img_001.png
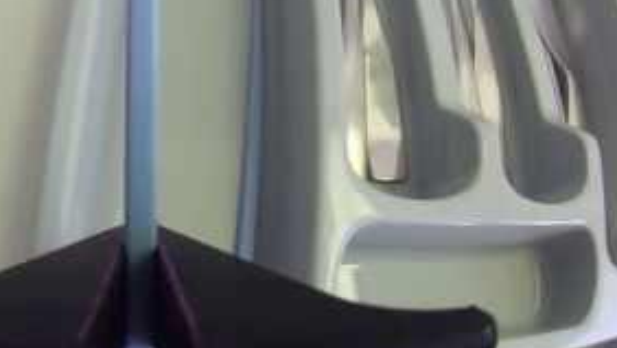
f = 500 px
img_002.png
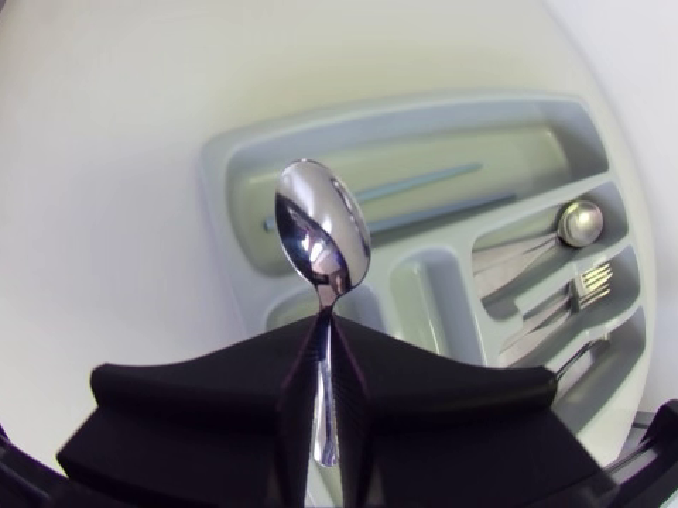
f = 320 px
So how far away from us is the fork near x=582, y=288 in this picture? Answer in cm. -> Somewhere near 24.4 cm.
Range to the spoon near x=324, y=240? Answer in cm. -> Roughly 11.0 cm.
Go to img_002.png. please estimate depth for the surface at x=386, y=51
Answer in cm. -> The depth is 23.8 cm.
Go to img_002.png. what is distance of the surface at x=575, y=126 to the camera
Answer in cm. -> That's 24.5 cm.
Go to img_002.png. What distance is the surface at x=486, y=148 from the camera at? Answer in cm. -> The surface at x=486, y=148 sits about 24.6 cm away.
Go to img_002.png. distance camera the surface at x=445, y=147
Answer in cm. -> Roughly 23.2 cm from the viewpoint.
